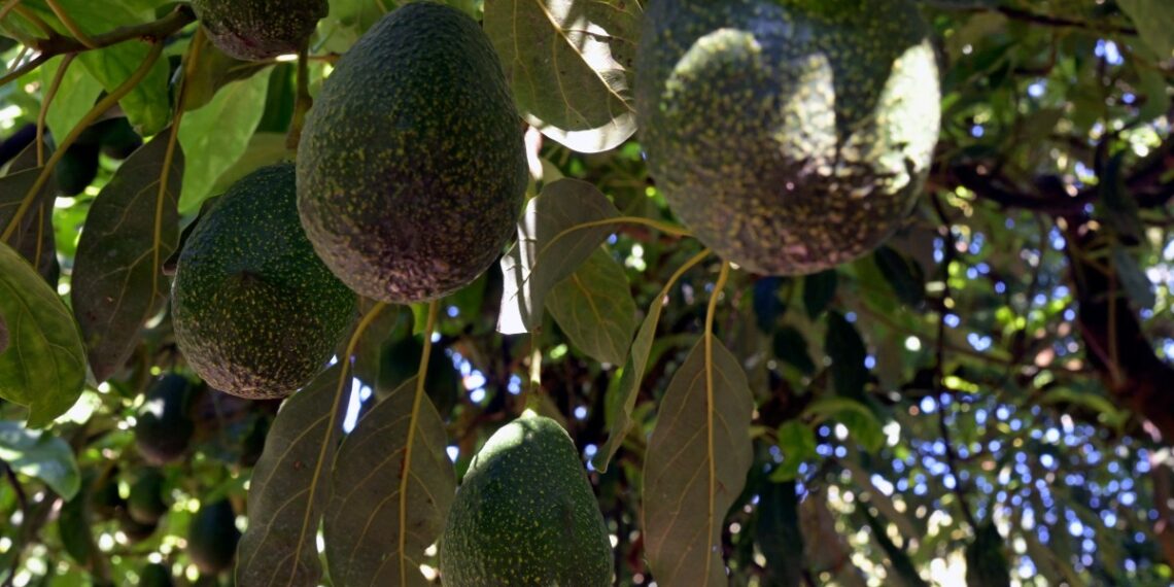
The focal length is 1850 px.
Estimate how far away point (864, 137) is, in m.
0.55
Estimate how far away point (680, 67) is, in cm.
55.8
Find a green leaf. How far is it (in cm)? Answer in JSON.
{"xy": [127, 254], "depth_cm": 86.1}
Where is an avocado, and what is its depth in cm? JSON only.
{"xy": [256, 292], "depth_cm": 73.4}
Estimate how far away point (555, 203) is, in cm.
79.5
